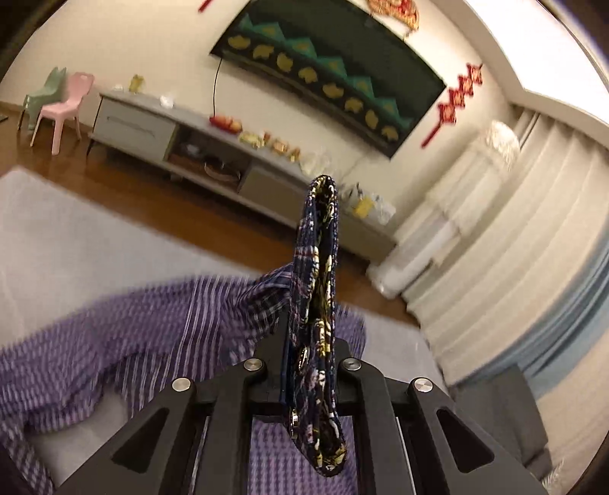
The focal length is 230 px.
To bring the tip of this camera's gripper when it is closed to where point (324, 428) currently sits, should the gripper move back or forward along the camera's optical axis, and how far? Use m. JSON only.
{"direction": "back", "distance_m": 0.065}

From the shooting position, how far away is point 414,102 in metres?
1.222

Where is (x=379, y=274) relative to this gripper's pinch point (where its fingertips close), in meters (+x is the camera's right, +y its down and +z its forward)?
(0.648, 0.101, 1.753)

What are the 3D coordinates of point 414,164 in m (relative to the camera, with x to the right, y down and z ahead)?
(0.893, -0.741, 1.605)

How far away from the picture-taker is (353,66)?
1.066 meters

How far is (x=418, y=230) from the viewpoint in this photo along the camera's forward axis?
5.390 feet

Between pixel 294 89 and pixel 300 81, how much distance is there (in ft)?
0.246

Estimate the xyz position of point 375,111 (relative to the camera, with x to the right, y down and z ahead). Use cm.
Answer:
(48.0, -95.6, 127.2)

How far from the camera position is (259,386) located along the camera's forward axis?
0.239ft

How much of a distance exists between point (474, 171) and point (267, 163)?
1.478 metres

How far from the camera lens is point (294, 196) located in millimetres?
1354

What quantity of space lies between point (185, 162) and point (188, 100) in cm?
46.9

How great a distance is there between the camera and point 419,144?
150.2 cm

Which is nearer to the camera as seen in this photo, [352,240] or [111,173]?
[111,173]

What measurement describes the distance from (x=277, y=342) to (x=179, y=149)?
1.488 metres

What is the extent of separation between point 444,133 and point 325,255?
2.028m

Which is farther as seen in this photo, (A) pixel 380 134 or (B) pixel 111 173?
(A) pixel 380 134

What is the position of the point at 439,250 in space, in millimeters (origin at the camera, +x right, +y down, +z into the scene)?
(1115, -59, 1676)

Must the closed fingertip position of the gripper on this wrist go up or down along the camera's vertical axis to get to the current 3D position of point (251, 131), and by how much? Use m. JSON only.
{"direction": "up", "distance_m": 0.867}

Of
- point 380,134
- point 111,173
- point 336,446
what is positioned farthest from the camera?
point 380,134

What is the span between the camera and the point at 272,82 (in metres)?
1.164

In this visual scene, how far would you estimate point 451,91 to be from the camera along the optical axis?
1.206 meters

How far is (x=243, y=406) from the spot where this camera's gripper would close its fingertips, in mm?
74

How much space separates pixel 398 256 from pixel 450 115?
1.278 meters

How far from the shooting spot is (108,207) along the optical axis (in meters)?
0.868

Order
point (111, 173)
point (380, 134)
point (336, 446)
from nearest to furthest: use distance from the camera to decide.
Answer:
point (336, 446), point (111, 173), point (380, 134)

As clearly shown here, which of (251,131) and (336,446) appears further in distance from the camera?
(251,131)
